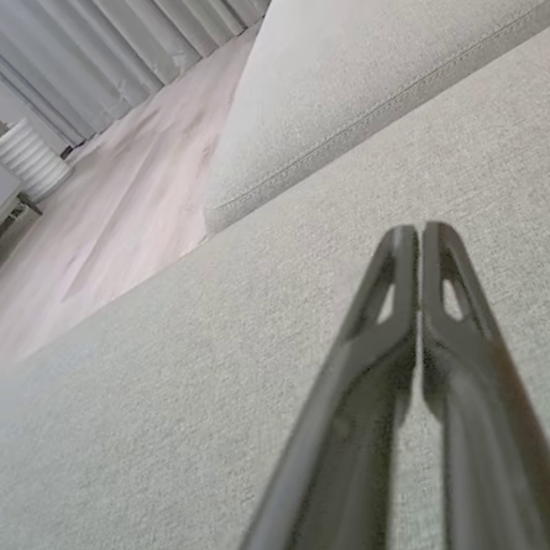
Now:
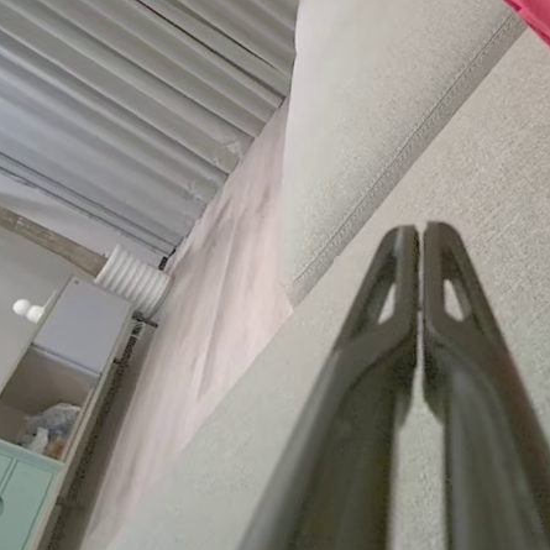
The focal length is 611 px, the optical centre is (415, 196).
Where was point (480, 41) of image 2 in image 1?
[479, 34]
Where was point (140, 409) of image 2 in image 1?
out of view
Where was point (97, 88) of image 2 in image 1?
out of view
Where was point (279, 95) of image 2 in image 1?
[242, 24]
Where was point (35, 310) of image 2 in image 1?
out of view
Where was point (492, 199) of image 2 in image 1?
[469, 182]
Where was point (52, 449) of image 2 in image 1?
out of view
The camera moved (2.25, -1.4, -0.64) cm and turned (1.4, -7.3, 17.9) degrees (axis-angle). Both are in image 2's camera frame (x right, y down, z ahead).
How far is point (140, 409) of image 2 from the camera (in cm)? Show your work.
Match in image 1: out of view, so can't triangulate
Depth by eye: about 238.1 cm
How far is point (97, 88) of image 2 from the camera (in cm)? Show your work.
Match in image 1: out of view, so can't triangulate
Depth by eye: about 352.2 cm
